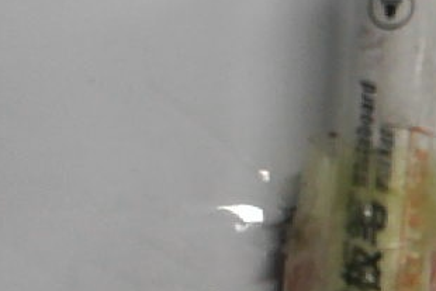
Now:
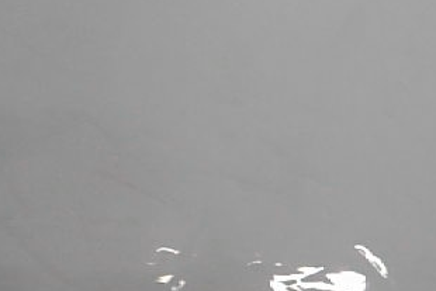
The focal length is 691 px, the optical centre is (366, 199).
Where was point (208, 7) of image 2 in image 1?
out of view
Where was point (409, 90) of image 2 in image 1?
out of view
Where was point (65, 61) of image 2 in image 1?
out of view
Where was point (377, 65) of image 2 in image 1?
out of view
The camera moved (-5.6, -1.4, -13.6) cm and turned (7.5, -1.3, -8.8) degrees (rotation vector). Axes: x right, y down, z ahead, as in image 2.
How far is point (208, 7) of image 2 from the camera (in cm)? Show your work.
Match in image 1: out of view, so can't triangulate
Depth ≈ 22.3 cm
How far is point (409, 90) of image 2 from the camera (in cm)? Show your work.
Match in image 1: out of view, so can't triangulate
Depth ≈ 24.5 cm
